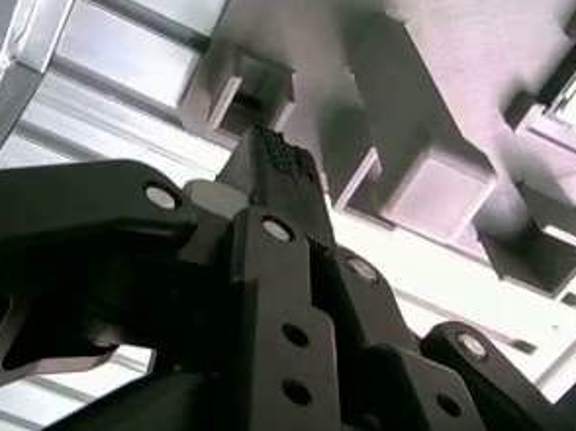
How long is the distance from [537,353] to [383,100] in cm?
23.7

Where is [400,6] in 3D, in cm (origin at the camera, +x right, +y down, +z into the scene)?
(5.0, -9.3, 35.5)

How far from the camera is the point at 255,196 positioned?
0.14 m

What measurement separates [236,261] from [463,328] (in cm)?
4.2

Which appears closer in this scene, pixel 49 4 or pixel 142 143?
pixel 49 4

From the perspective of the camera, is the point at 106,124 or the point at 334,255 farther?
the point at 106,124

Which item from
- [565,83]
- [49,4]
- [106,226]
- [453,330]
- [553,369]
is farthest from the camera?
[553,369]

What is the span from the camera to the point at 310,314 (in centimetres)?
10.3

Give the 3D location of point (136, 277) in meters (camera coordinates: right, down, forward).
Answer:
(-0.022, 0.009, 0.110)

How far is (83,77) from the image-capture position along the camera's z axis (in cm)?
37.0

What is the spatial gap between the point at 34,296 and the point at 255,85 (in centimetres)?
26.5

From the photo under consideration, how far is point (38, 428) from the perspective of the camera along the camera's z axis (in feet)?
1.61

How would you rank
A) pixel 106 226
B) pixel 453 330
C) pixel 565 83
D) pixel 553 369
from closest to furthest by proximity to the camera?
pixel 106 226 → pixel 453 330 → pixel 565 83 → pixel 553 369

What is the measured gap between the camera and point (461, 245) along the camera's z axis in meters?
0.43

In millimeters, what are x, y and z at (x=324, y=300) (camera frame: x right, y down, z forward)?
(5, 13, 123)

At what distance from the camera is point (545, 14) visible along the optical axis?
360 millimetres

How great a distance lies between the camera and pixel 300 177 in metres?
0.16

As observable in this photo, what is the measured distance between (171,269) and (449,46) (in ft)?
0.93

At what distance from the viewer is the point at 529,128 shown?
0.38 meters

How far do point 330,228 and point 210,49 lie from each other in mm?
236

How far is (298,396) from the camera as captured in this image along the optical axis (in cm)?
8.7

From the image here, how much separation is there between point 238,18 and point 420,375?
28.0cm

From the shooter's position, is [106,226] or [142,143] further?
[142,143]
